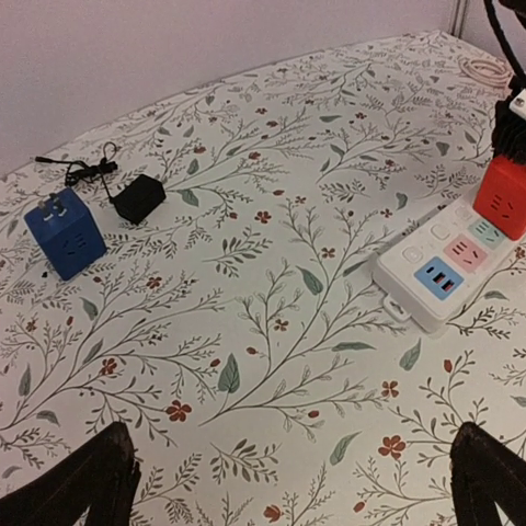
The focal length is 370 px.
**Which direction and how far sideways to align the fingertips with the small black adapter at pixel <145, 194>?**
Looks like 15.8 cm to the left.

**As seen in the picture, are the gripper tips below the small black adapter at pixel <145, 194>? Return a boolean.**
True.

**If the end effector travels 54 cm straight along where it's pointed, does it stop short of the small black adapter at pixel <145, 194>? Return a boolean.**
False

